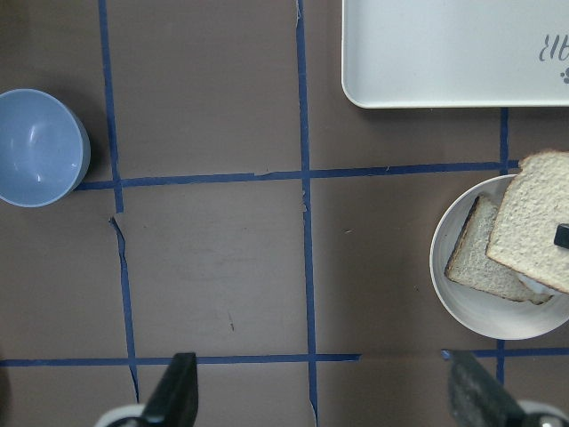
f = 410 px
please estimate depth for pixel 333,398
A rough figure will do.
54 centimeters.

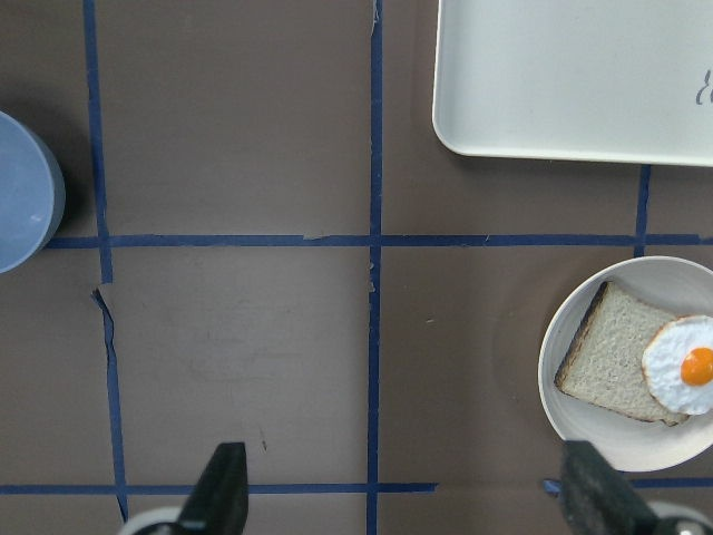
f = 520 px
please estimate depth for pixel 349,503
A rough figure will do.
50 centimeters.

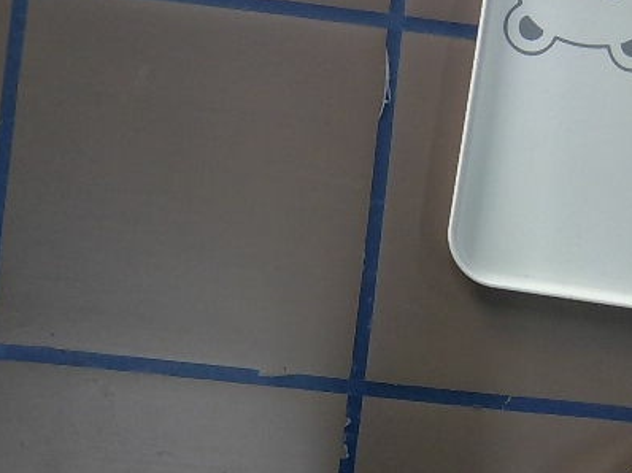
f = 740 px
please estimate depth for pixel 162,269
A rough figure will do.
48 centimeters.

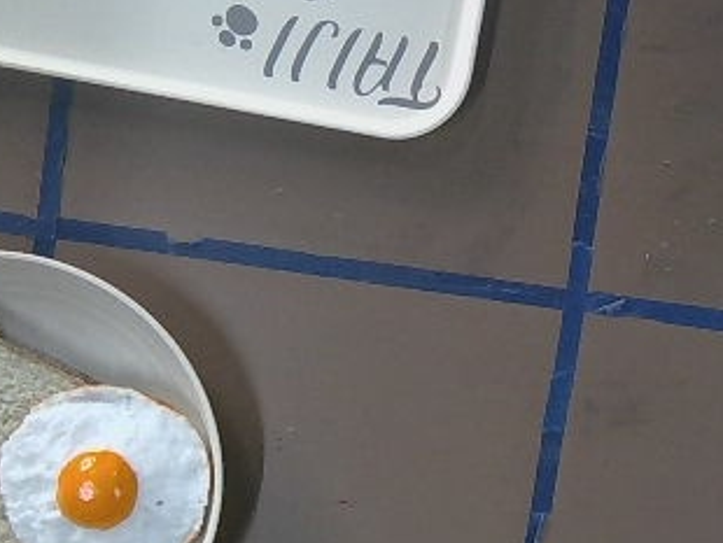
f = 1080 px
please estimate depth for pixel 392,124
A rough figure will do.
49 centimeters.

